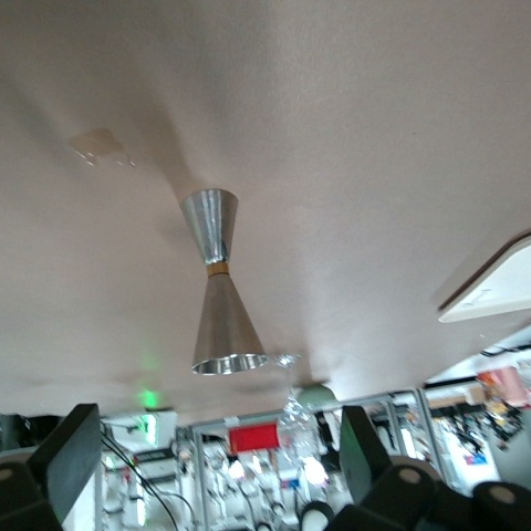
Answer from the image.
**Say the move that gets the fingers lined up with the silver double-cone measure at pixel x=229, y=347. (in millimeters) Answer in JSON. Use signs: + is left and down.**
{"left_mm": 0, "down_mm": -12}

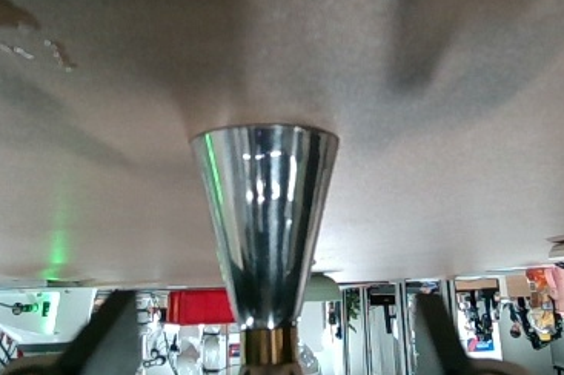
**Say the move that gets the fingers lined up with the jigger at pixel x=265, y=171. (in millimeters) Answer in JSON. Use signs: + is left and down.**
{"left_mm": 1, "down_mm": -49}

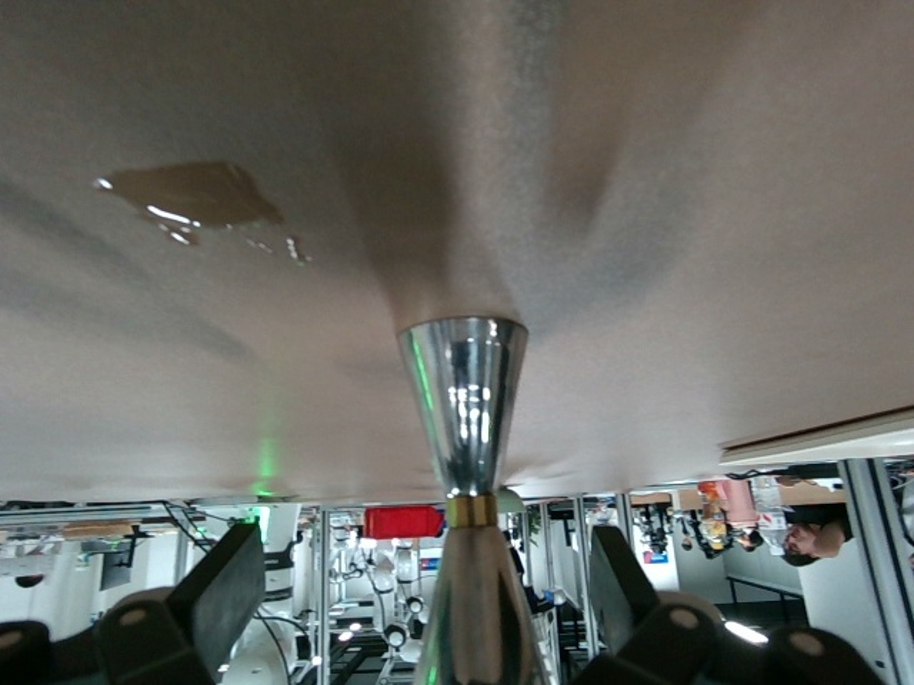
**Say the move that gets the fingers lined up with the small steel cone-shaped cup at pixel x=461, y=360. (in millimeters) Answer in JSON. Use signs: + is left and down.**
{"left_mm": -10, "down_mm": -59}

